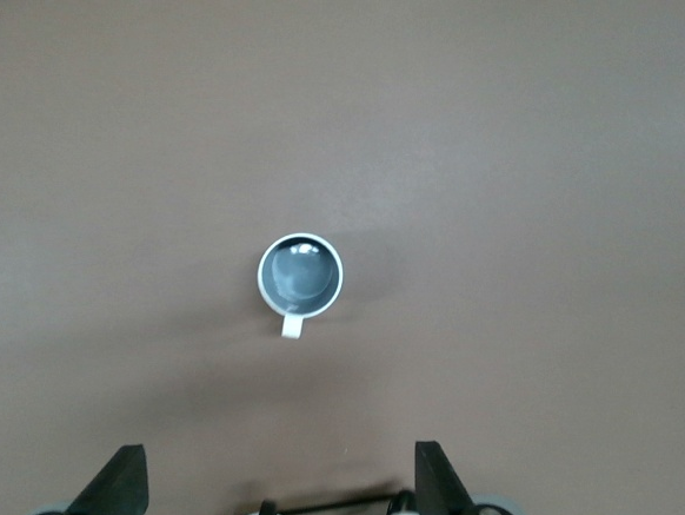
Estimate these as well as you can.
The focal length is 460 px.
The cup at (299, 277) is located 35.1 cm from the end effector's fingertips.
